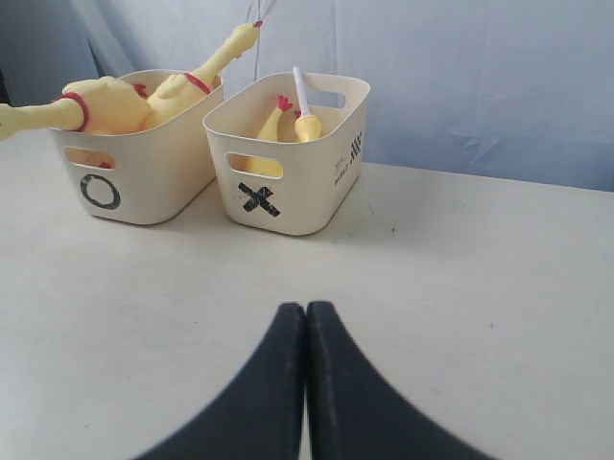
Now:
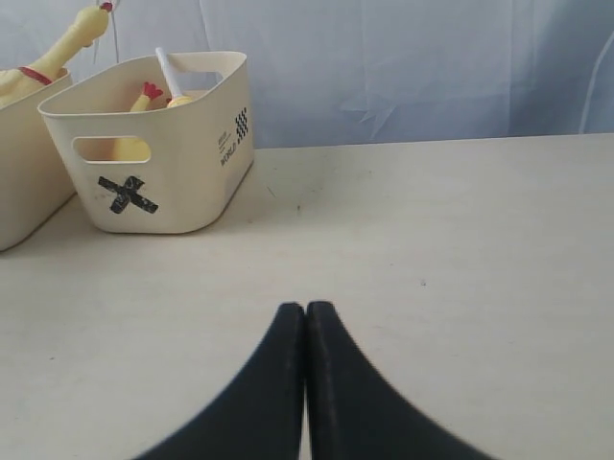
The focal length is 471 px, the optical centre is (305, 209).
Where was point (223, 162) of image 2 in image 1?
[336, 182]
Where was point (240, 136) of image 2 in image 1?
[353, 157]
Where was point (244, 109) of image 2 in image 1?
[359, 134]
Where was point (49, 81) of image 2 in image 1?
[207, 90]
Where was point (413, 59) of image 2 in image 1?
[527, 98]
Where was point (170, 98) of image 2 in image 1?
[298, 112]
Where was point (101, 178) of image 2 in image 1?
[241, 184]
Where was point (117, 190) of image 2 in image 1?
[251, 194]
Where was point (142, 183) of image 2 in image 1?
[271, 193]
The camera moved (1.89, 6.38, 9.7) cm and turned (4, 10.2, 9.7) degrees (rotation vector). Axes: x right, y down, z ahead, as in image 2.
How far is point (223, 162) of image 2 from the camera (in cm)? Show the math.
Match in image 1: (336, 182)
Lens distortion: small
With the camera's turn undone = (336, 182) rotated by (-4, -10.2, -9.7) degrees = (250, 217)
Shift in y = 217 - 162 = 55 px
Pixels from centre = 217 - 209 = 8 px
Depth = (focal length * move down - pixels from centre * move ahead) / shift = (471 * 6.38 - 8 * 9.7) / 55 = (3004.98 - 77.6) / 55 = 2927.38 / 55 = 53.2 cm
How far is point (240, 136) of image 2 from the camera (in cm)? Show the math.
Match in image 1: (353, 157)
Lens distortion: small
With the camera's turn undone = (353, 157) rotated by (-4, -10.2, -9.7) degrees = (263, 190)
Shift in y = 190 - 136 = 54 px
Pixels from centre = 190 - 209 = -19 px
Depth = (focal length * move down - pixels from centre * move ahead) / shift = (471 * 6.38 - (-19) * 9.7) / 54 = (3004.98 - (-184.3)) / 54 = 3189.28 / 54 = 59.1 cm
